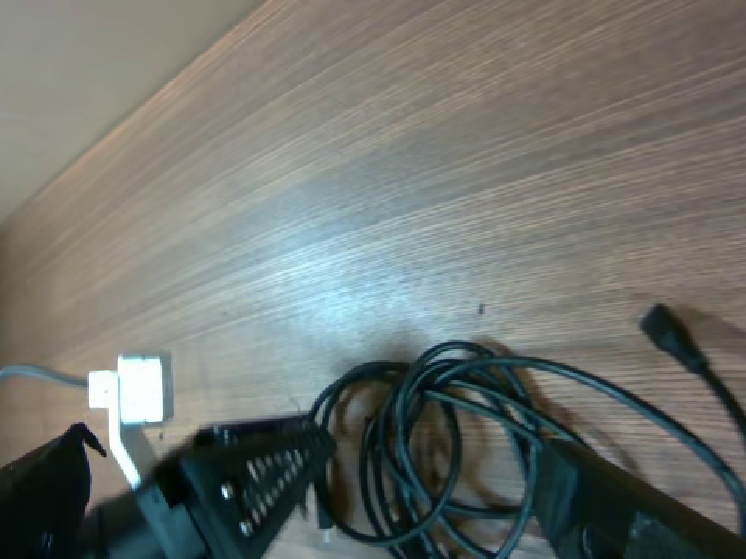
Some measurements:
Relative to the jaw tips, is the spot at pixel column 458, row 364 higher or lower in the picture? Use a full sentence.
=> The spot at pixel column 458, row 364 is higher in the picture.
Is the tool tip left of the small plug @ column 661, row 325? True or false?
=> True.
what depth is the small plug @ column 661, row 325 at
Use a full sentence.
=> Relative to the camera, the small plug @ column 661, row 325 sits at a depth of 24.2 cm.
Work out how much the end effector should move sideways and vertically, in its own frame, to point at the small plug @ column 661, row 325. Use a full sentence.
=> In gripper coordinates, pointing the fingers straight at the small plug @ column 661, row 325 calls for a shift of 16.5 cm right and 5.0 cm down.
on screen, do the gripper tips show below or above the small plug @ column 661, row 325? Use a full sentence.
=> The gripper tips appear below the small plug @ column 661, row 325 in the camera image.
